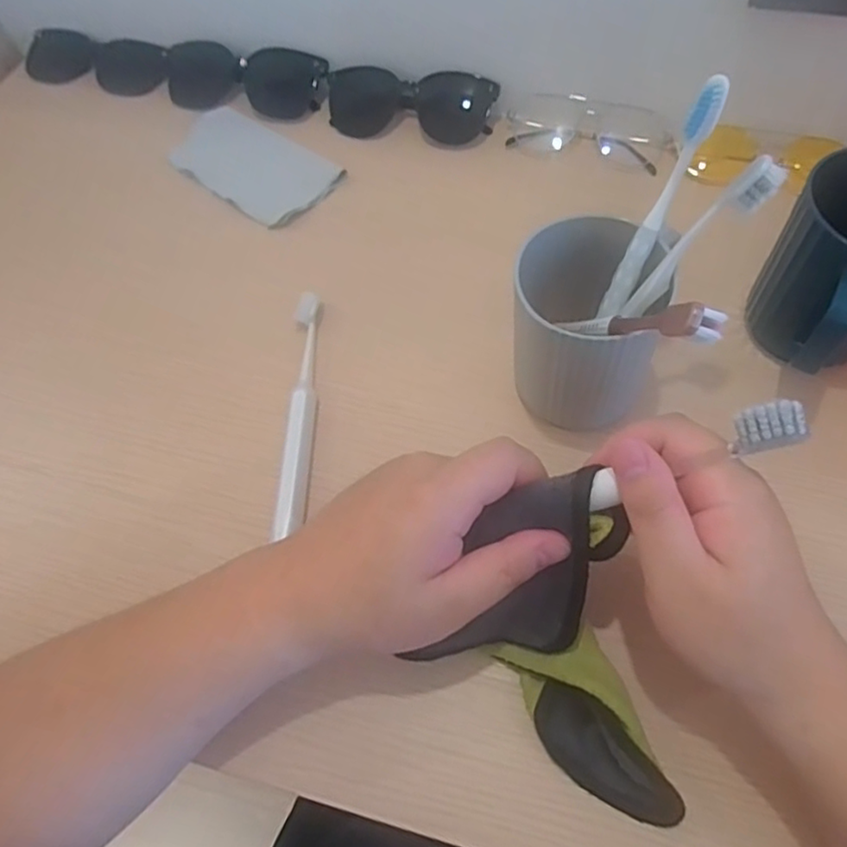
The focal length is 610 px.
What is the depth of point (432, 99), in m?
0.484
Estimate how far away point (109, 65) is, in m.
0.522
